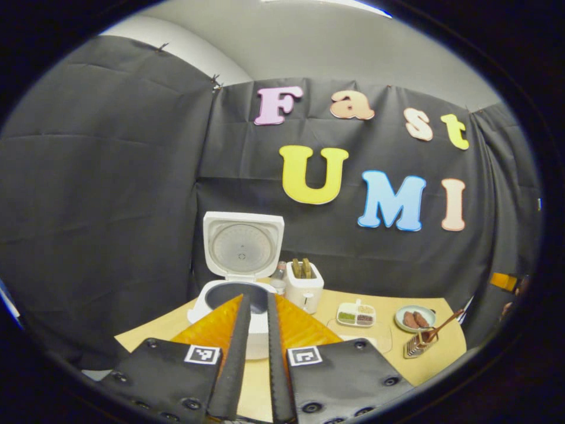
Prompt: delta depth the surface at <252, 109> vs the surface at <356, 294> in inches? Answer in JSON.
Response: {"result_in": 9}

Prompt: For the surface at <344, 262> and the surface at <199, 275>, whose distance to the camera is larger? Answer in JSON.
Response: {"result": "surface at <199, 275>"}

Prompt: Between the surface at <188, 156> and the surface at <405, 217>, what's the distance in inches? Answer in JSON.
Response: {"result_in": 51}

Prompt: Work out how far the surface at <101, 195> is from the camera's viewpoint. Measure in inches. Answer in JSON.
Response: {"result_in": 20}

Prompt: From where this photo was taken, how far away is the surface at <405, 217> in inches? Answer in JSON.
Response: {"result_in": 33}

